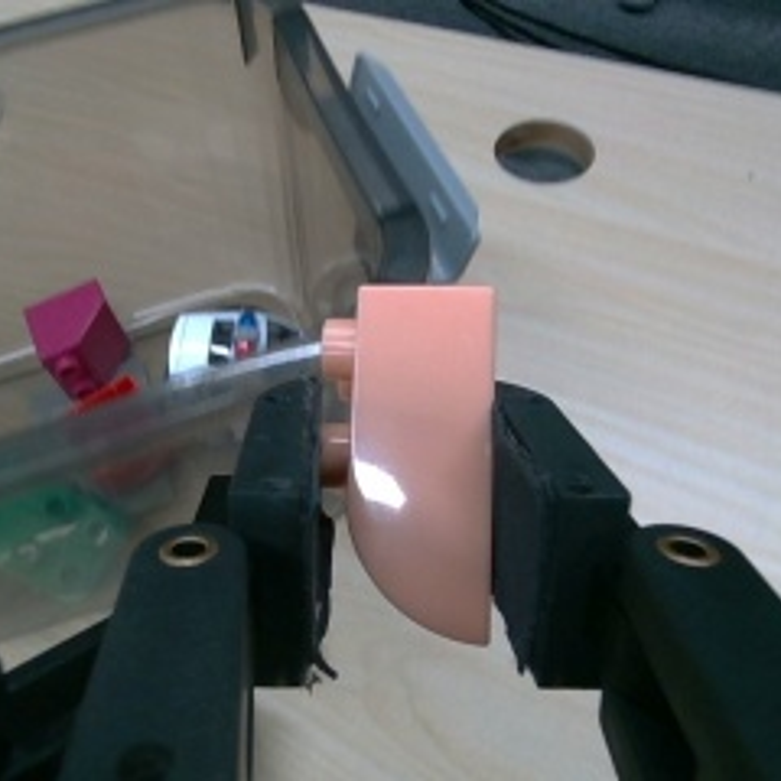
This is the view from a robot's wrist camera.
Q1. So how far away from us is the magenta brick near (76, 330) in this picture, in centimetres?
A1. 27.6 cm

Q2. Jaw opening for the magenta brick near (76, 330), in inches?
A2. 1.4 in

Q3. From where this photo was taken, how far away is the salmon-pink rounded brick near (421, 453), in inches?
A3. 4.1 in

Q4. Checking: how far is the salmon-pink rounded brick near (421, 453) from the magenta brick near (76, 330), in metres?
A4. 0.210 m

